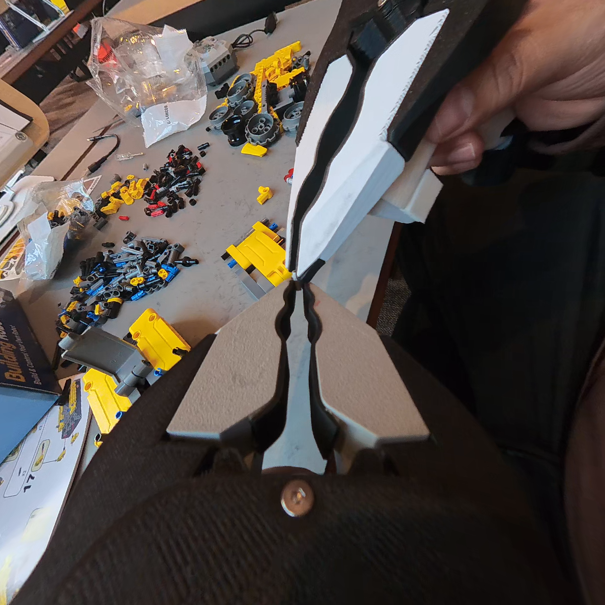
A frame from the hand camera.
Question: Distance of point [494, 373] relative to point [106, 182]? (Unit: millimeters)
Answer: roughly 562 mm

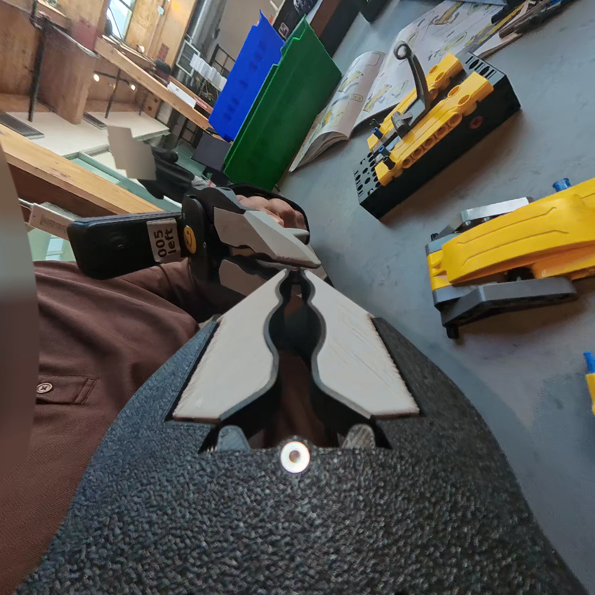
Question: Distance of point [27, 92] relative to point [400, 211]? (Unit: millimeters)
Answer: roughly 5862 mm

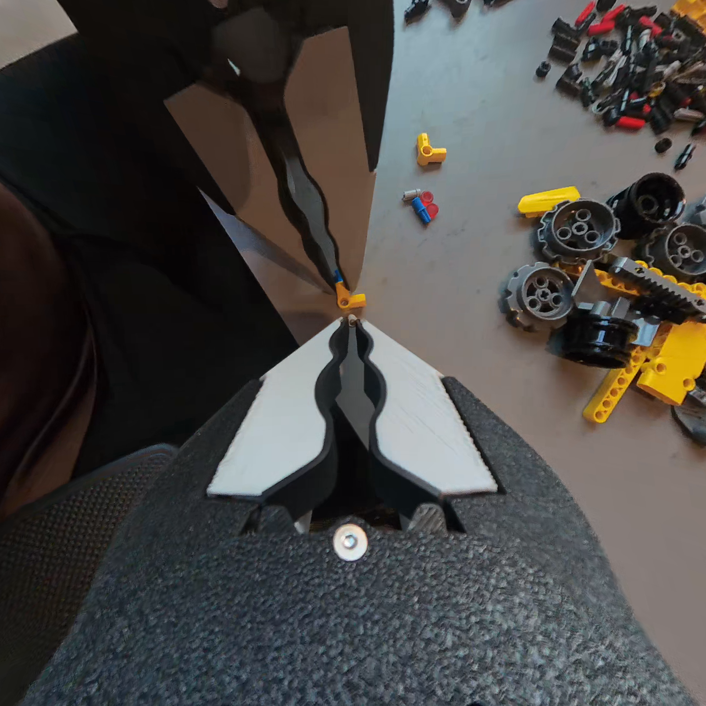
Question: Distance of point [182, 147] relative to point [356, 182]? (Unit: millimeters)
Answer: roughly 65 mm

